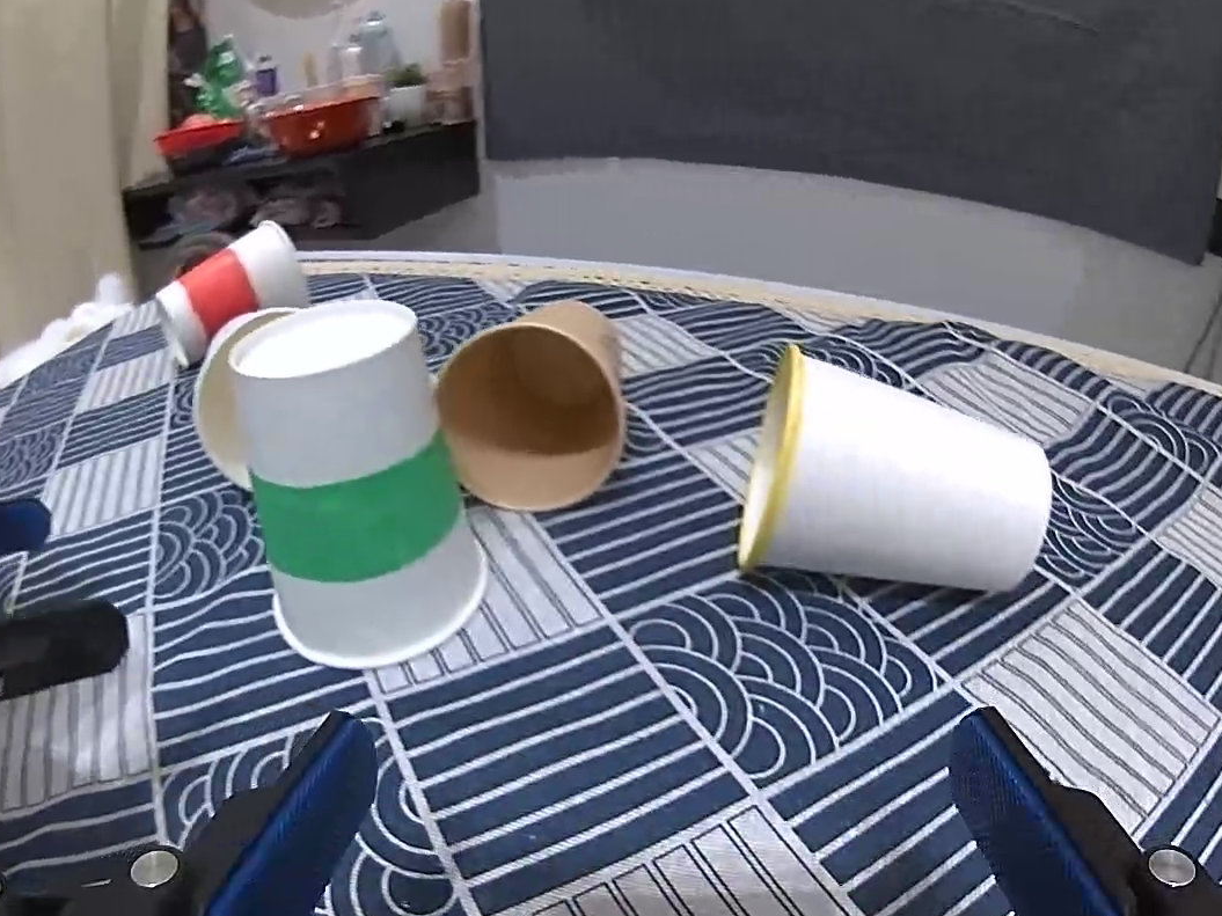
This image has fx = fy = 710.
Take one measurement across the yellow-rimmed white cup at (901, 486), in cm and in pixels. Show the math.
Real size ≈ 5.6 cm
Endpoints: (880, 577), (923, 398)
Apparent size = √((923 - 880)² + (577 - 398)²) = 184 px
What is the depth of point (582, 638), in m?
0.209
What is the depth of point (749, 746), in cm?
17.9
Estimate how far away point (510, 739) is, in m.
0.179
